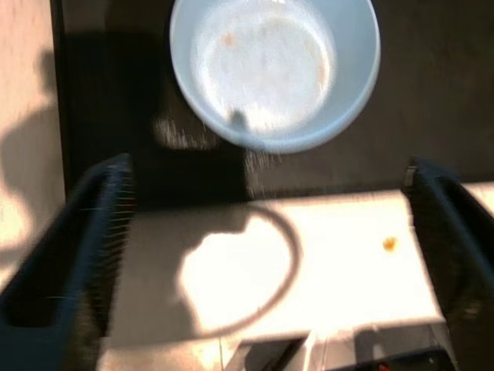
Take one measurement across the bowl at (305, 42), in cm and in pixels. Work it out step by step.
Real size ≈ 12.2 cm
Opposite edges: (170, 42), (379, 42)
Size in pixels = 379 - 170 = 209 px
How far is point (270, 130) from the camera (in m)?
0.34
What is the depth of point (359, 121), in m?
0.35
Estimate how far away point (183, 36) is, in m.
0.31
